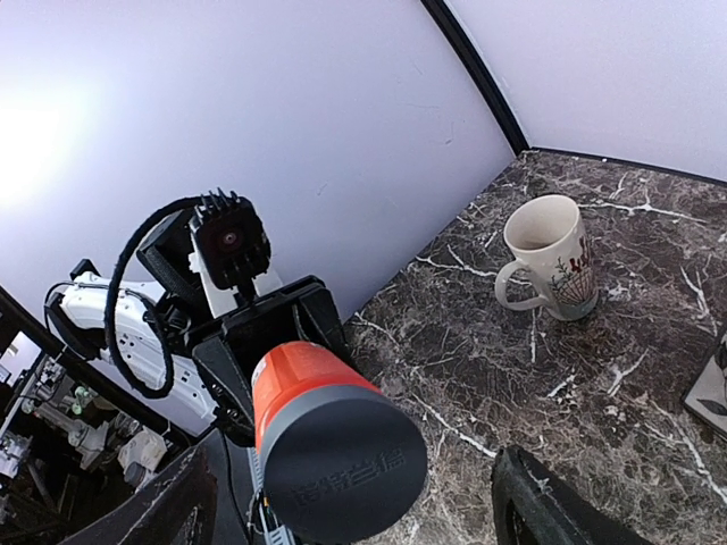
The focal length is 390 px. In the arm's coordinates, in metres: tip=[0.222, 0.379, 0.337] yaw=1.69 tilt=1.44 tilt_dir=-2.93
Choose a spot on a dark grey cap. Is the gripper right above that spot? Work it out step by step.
Dark grey cap: at (342, 454)
Going straight down, the gripper lands at: (389, 491)
Offset right in the picture ~ -0.004 m
Offset up in the picture ~ 0.008 m
Picture right, in the arm's axes = (cos(yaw), sin(yaw)) = (cos(1.69), sin(1.69)) = (-0.119, 0.993)
Picture up, in the arm's axes = (-sin(yaw), cos(yaw)) = (-0.993, -0.119)
Move = offset right * picture right + offset up * picture up = -0.004 * (-0.119, 0.993) + 0.008 * (-0.993, -0.119) = (-0.007, -0.005) m
Goal = tip + move = (0.222, 0.379) + (-0.007, -0.005) = (0.215, 0.374) m
Distance to move = sqrt((-0.007)**2 + (-0.005)**2) = 0.009 m
Lined up (within 0.02 m)? 0.009 < 0.02, so yes
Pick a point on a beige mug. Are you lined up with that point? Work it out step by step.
Beige mug: at (561, 286)
Going straight down, the gripper lands at: (389, 491)
Offset right in the picture ~ 0.109 m
Offset up in the picture ~ 0.269 m
Picture right, in the arm's axes = (cos(yaw), sin(yaw)) = (cos(1.69), sin(1.69)) = (-0.119, 0.993)
Picture up, in the arm's axes = (-sin(yaw), cos(yaw)) = (-0.993, -0.119)
Move = offset right * picture right + offset up * picture up = 0.109 * (-0.119, 0.993) + 0.269 * (-0.993, -0.119) = (-0.280, 0.076) m
Goal = tip + move = (0.222, 0.379) + (-0.280, 0.076) = (-0.058, 0.455) m
Distance to move = sqrt((-0.280)**2 + 0.076**2) = 0.290 m
Lined up (within 0.02 m)? 0.290 >= 0.02, so no
